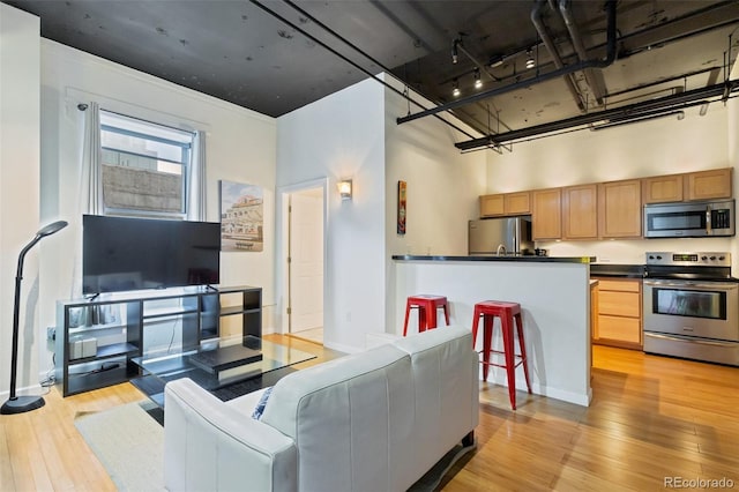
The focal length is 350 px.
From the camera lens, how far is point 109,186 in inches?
148

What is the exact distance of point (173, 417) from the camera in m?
1.45

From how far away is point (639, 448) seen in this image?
2236 millimetres

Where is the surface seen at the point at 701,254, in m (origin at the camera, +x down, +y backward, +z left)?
(0.11, -4.51, -4.32)

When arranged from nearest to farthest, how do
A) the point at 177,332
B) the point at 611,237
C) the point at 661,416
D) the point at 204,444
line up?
the point at 204,444
the point at 661,416
the point at 177,332
the point at 611,237

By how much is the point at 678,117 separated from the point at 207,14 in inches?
218

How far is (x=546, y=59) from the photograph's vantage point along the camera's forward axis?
12.2 ft

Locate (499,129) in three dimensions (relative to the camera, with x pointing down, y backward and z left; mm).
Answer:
(-1975, -5902, -2211)

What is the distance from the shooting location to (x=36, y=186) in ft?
10.0

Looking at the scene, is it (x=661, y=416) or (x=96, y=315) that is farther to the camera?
(x=96, y=315)

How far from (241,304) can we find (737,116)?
660 centimetres

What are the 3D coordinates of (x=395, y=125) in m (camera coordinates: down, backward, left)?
(-1.49, -4.27, -0.32)

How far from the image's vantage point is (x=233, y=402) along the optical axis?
1.82m

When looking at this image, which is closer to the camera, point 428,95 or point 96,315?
point 96,315

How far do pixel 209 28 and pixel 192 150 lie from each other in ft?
5.69

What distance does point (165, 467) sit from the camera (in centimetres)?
154

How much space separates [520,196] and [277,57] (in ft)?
14.1

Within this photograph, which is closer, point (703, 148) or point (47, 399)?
point (47, 399)

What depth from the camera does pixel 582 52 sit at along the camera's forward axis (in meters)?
2.89

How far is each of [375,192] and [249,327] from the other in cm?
239

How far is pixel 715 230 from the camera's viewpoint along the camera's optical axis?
430 cm

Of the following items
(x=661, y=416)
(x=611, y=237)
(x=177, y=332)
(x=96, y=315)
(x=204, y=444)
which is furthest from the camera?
(x=611, y=237)

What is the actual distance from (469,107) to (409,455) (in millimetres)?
4680
